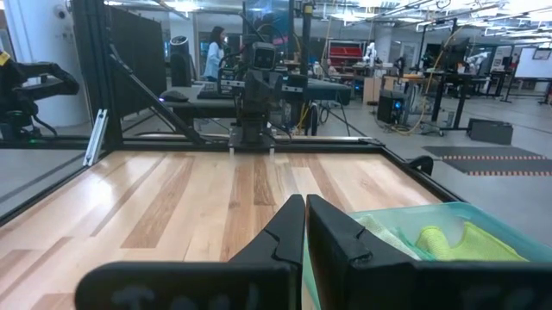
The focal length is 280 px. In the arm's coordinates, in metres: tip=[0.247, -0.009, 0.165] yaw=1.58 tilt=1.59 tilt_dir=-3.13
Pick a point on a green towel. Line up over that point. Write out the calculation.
Green towel: at (479, 246)
Spot straight below the gripper: below the image
Offset right in the image: about 0.237 m
Offset up in the image: about 0.174 m
Image right, in the arm's axes = (cos(yaw), sin(yaw)) = (cos(1.58), sin(1.58)) = (-0.009, 1.000)
Image up, in the arm's axes = (-sin(yaw), cos(yaw)) = (-1.000, -0.009)
Move = offset right * image right + offset up * image up = 0.237 * (-0.009, 1.000) + 0.174 * (-1.000, -0.009) = (-0.176, 0.235) m
Target = tip + move = (0.247, -0.009) + (-0.176, 0.235) = (0.071, 0.226) m
Length of the move = sqrt((-0.176)^2 + 0.235^2) = 0.294 m
Lined up already (within 0.02 m)? 0.294 >= 0.02, so no
